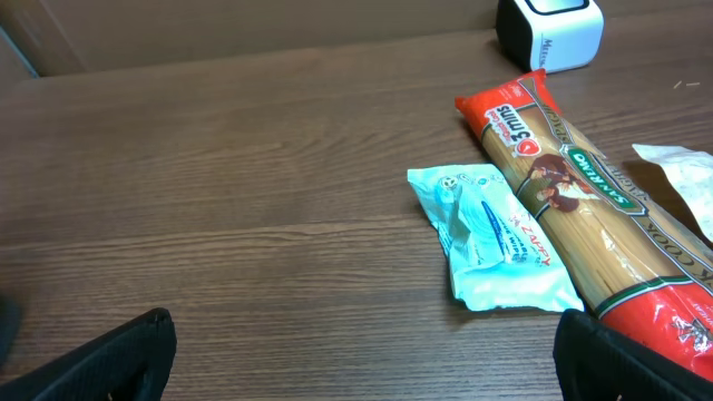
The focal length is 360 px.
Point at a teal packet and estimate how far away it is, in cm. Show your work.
Location: (508, 271)
Edge pixels: (449, 261), (536, 220)
Size in pixels = sqrt((536 - 449)^2 + (261 - 220)^2) = 96 px
Actual size ≈ 6.8 cm
Distance from the camera = focal length * actual size / size in pixels = 360 * 6.8 / 96 = 25.5 cm
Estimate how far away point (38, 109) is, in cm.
52.4
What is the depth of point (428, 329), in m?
0.24
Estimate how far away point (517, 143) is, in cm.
30.7
